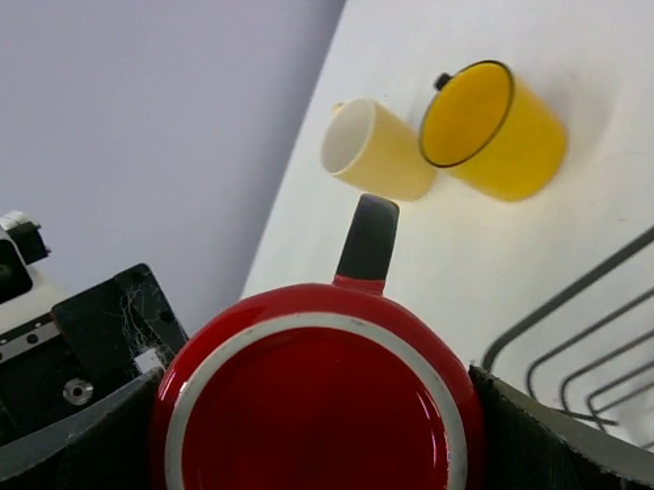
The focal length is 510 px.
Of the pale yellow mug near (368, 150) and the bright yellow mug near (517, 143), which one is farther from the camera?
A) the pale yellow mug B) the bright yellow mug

A

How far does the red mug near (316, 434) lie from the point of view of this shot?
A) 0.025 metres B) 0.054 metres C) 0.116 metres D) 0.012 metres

C

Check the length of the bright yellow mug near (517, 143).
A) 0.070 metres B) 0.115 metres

B

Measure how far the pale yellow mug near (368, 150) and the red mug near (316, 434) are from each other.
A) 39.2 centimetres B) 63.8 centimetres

A

